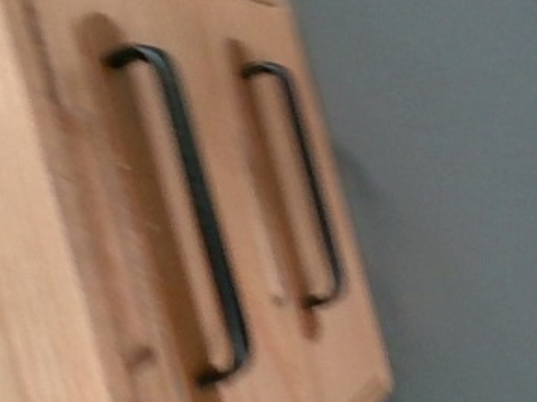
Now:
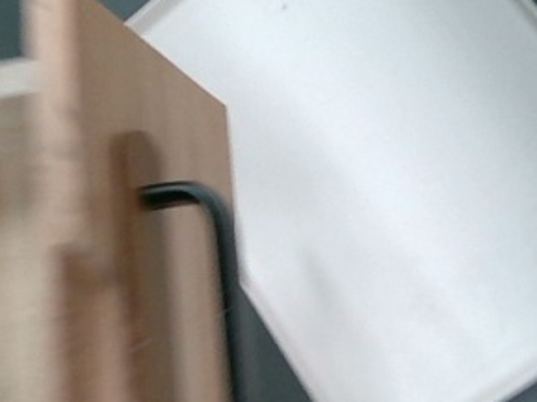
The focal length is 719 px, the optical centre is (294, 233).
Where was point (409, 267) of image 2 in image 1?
out of view
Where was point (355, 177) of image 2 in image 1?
out of view
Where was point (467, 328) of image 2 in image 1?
out of view
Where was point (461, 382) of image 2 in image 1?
out of view
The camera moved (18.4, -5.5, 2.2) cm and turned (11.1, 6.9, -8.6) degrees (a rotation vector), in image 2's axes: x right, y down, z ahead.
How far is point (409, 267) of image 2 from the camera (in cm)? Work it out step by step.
In image 1: out of view, so can't triangulate
Depth by eye ≈ 49.7 cm
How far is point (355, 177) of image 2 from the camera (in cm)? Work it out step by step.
In image 1: out of view, so can't triangulate
Depth by eye ≈ 51.3 cm
